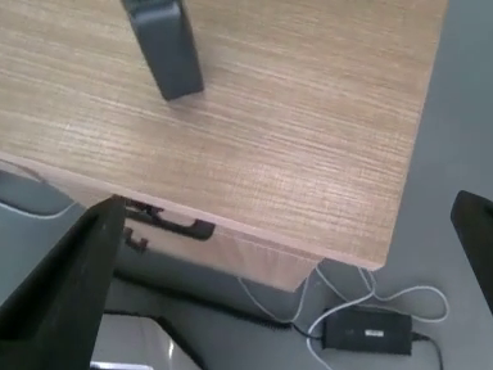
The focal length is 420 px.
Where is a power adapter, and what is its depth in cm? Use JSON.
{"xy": [361, 329], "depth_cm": 97.5}
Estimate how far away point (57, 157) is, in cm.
31.9
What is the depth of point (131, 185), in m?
0.314
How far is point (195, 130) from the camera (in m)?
0.323
